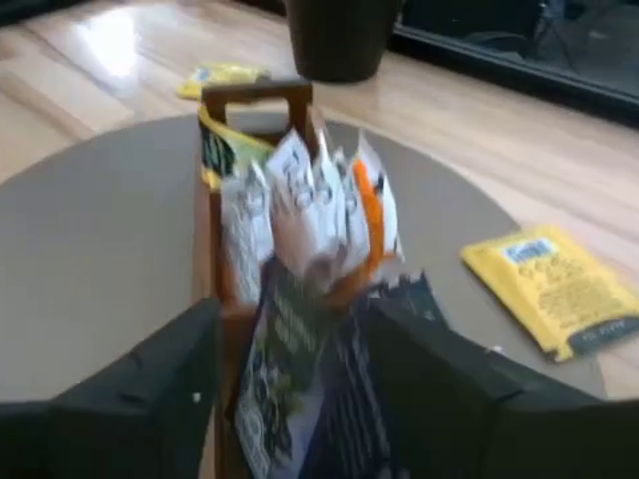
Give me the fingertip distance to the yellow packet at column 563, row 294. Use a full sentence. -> The yellow packet at column 563, row 294 sits 18.9 cm from the gripper's fingertips.
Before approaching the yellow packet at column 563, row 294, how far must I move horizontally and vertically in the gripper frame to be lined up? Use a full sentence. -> The alignment correction needed for the yellow packet at column 563, row 294 in the end effector's frame is 14.9 cm right and 4.9 cm down.
